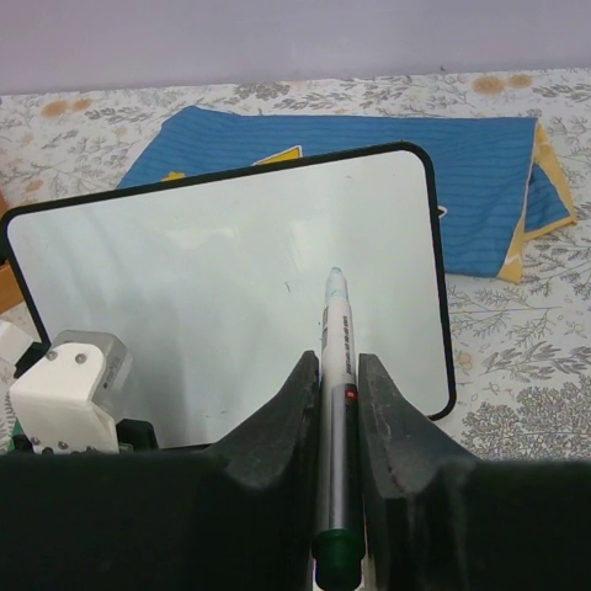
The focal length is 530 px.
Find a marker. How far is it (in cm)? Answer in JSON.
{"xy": [337, 544], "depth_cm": 8.6}
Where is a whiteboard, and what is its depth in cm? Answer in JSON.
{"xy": [181, 265], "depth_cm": 36.1}
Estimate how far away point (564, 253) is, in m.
0.519
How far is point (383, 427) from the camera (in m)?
0.092
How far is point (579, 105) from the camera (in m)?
0.637
